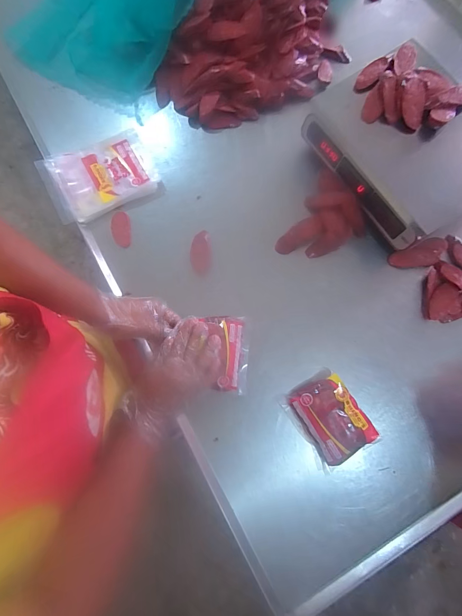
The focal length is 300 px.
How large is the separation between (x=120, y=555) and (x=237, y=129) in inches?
60.68

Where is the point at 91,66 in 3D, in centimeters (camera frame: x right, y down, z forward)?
(-33.8, -58.5, 72.2)

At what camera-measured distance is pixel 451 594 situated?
3.741 feet

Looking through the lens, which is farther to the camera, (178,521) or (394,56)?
(178,521)

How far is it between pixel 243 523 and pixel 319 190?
66.0 cm

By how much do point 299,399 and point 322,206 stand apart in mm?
394

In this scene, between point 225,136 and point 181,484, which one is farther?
point 181,484

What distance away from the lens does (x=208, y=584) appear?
1177 millimetres

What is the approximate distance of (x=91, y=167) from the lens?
0.659 m

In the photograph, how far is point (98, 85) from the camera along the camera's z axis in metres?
0.731

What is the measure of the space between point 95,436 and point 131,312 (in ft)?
0.668

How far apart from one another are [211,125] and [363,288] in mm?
515

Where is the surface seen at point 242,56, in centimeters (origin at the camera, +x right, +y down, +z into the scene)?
(2.7, -57.5, 68.1)

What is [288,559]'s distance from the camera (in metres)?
0.508

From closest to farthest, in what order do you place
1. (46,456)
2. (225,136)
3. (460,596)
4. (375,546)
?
(46,456) → (375,546) → (225,136) → (460,596)

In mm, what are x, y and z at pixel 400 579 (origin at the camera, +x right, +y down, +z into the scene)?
(669, 1074, 1175)

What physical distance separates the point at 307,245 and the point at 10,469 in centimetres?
58.0

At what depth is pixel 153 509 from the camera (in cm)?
125.7

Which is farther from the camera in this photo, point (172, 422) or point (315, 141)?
point (315, 141)

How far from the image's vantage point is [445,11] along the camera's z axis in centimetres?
75.1

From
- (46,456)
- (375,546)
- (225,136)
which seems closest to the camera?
(46,456)

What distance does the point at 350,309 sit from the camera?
0.607 metres

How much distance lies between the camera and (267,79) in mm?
687
